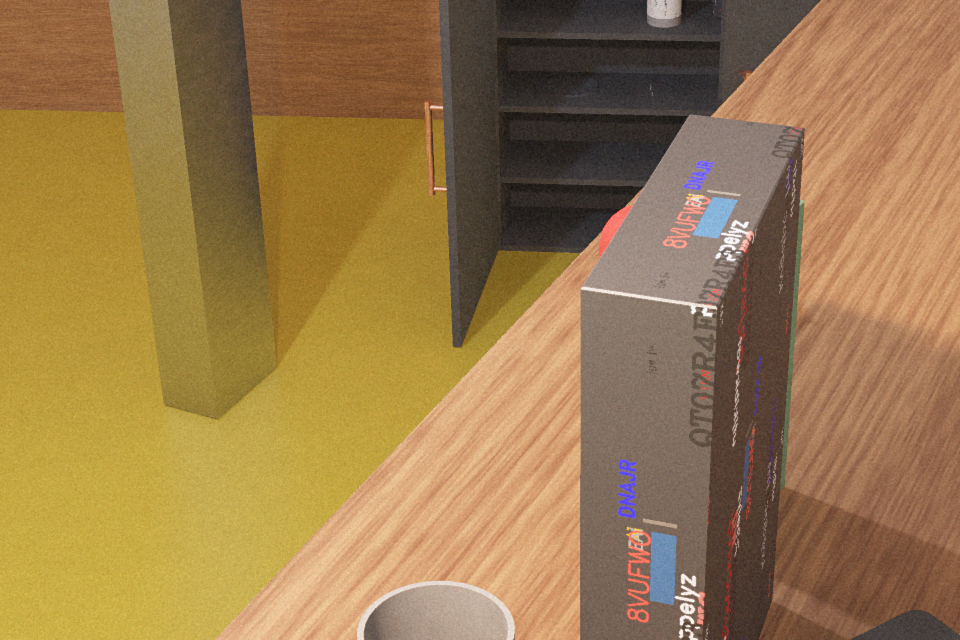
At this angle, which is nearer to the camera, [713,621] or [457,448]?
[713,621]

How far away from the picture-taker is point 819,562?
1048mm

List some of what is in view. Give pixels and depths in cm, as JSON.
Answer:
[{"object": "box", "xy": [689, 390], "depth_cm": 74.9}]

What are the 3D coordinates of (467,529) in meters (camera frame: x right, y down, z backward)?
(-0.007, 0.126, -1.085)

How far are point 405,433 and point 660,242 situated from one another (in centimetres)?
198.1

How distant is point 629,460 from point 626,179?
2392mm

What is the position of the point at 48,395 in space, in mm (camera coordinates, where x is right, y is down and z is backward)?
(-682, 119, -2857)

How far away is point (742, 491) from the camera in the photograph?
0.86 metres

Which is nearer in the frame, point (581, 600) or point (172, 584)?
point (581, 600)

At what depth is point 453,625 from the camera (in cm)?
89.1

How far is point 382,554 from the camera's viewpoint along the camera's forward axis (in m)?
1.07

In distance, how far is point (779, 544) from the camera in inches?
41.89

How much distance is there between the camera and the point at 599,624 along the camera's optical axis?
2.715ft

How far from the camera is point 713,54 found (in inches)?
124.80

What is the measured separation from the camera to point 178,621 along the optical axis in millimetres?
2368

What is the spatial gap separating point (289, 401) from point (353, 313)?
0.930 feet

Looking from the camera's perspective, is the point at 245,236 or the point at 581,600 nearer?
the point at 581,600

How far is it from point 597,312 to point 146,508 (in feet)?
6.35
